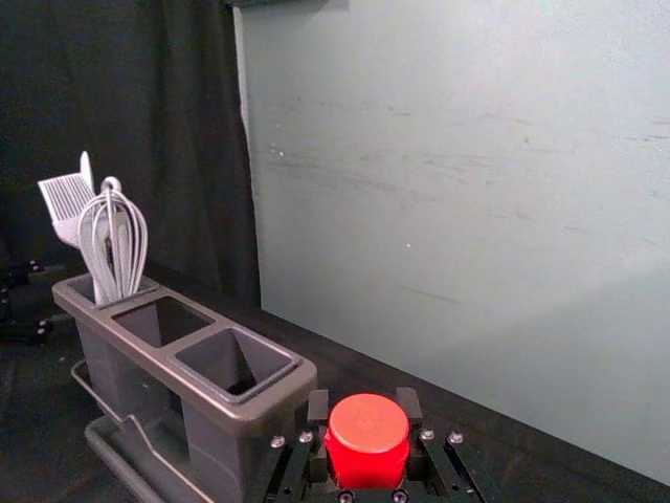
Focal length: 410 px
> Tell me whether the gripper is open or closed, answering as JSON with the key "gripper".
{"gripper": "closed"}
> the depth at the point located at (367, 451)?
12.6 centimeters.
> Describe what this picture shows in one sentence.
A black robot gripper with a red cylindrical object between its fingers is in front of a grey three-compartment utensil holder containing a whisk and a slotted utensil, with a black curtain and a pale wall behind.
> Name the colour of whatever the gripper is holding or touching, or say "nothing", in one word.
Red
